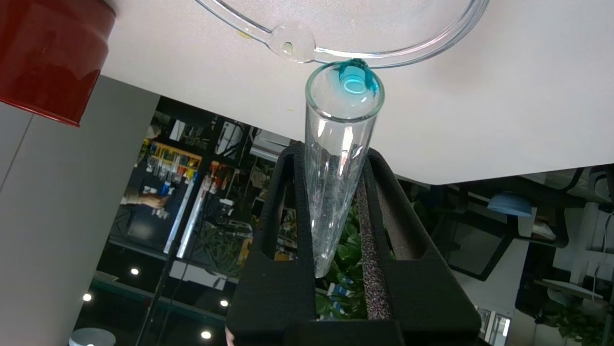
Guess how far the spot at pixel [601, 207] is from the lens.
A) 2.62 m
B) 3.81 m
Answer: A
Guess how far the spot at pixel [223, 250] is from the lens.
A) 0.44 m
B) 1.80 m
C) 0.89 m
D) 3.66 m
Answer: D
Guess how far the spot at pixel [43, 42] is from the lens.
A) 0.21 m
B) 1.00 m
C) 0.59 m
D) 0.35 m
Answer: A
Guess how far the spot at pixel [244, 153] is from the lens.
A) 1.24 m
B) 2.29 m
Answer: B
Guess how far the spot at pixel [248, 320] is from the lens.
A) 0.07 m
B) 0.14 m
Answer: A
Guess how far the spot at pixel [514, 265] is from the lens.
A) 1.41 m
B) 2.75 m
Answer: B
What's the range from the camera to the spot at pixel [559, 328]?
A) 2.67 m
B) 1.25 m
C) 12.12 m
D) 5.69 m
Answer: A
